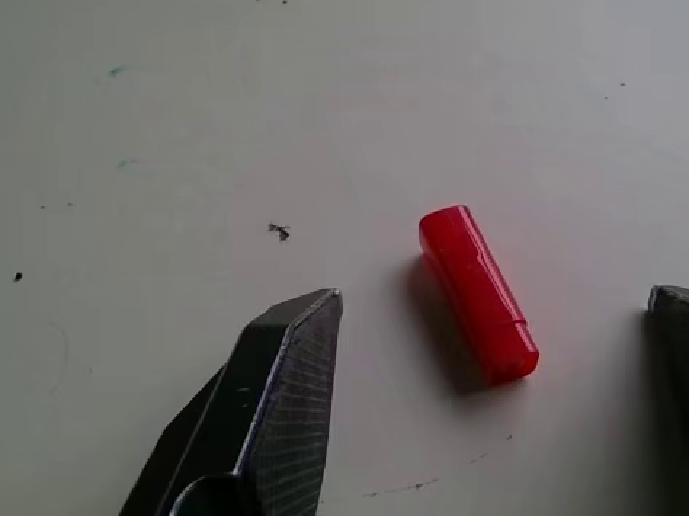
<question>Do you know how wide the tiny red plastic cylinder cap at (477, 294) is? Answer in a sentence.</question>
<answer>To grasp the tiny red plastic cylinder cap at (477, 294), the gripper must open about 1.0 centimetres.</answer>
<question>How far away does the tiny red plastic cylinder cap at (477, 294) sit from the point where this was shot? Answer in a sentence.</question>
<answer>The tiny red plastic cylinder cap at (477, 294) has a depth from the camera of 9.7 centimetres.</answer>
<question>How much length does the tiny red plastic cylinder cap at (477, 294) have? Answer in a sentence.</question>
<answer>The physical length of the tiny red plastic cylinder cap at (477, 294) comes to roughly 3.3 centimetres.</answer>
